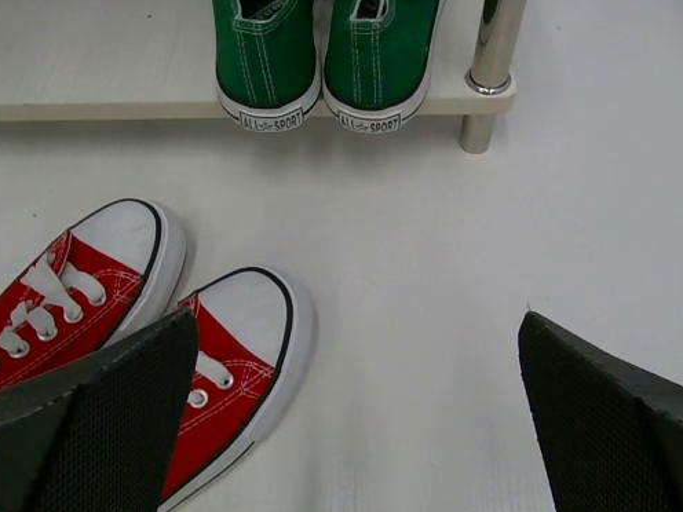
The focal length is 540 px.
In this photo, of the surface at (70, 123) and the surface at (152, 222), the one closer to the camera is the surface at (152, 222).
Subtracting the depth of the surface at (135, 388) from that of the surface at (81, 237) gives 23.0 centimeters.
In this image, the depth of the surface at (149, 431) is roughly 12.0 centimeters.
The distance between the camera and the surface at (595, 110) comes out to 42.6 centimeters.
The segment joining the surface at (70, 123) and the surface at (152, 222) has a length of 16.8 centimeters.
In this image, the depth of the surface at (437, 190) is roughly 39.6 centimeters.
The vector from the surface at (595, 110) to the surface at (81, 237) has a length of 39.2 centimeters.
